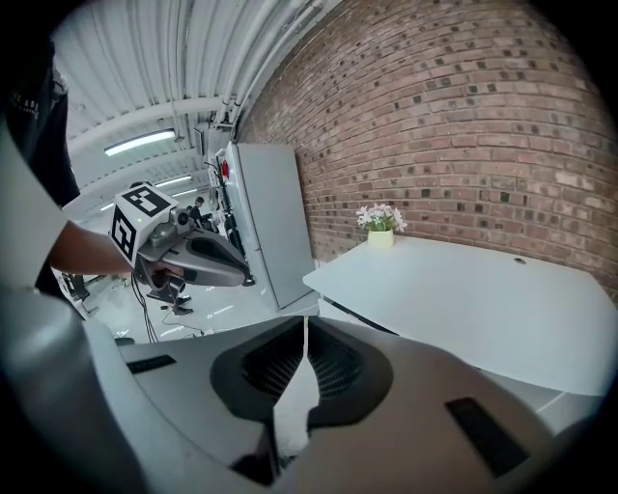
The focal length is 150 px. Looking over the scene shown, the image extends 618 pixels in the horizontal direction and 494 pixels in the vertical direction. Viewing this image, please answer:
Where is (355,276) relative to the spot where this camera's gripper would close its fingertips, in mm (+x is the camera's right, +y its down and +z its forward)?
(177, 55, 386)

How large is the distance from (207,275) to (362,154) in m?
1.008

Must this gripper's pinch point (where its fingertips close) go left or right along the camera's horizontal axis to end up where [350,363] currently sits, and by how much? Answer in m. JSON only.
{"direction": "right", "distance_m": 0.027}

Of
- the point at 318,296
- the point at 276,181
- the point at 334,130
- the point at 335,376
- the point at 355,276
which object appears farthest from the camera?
the point at 318,296

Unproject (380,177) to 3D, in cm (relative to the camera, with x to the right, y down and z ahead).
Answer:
(43.8, -41.0, 77.0)

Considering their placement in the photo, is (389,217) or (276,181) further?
(276,181)

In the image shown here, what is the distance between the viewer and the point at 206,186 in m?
4.212

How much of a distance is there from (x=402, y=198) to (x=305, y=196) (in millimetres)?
907

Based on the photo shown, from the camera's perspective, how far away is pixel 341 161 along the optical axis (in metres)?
0.946

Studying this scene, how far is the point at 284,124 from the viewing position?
4.144 feet

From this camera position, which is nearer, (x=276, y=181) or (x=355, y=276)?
(x=355, y=276)

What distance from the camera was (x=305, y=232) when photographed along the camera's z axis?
144.6cm

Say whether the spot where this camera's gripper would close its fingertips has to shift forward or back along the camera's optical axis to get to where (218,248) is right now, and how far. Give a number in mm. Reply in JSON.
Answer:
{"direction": "forward", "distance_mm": 90}

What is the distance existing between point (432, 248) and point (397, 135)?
2.003 ft

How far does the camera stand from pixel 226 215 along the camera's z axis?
202.8 centimetres

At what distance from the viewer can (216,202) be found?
163.2 cm

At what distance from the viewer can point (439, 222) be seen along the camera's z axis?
59.0cm

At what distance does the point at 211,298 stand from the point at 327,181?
2.055 meters

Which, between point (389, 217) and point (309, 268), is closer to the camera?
point (389, 217)

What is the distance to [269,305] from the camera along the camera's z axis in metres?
1.483

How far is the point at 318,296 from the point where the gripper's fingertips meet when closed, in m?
1.523

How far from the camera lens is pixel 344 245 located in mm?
1210

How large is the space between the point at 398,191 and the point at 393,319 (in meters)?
0.712

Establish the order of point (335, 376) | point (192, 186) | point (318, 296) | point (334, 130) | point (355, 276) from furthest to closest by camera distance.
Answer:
point (192, 186) → point (318, 296) → point (334, 130) → point (355, 276) → point (335, 376)

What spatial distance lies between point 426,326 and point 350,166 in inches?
38.60

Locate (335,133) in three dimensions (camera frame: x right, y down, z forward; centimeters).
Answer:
(20.1, -80.2, 88.4)

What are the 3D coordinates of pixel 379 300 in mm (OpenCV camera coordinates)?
(200, 151, 364)
